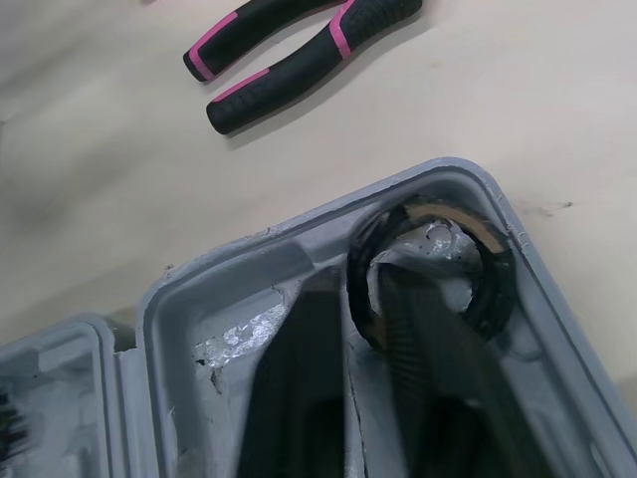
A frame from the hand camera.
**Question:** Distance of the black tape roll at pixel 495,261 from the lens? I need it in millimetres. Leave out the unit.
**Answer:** 101

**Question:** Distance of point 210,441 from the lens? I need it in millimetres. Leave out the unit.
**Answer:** 124

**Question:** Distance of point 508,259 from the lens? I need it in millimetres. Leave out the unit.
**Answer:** 101

